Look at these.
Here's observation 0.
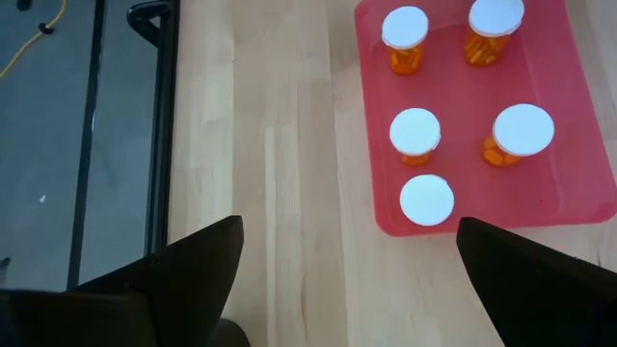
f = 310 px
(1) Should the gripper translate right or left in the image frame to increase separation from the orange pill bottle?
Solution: left
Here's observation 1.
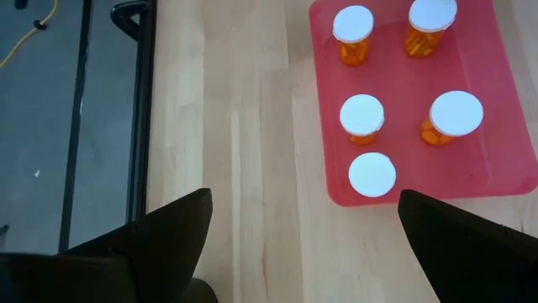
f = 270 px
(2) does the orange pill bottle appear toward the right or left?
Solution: right
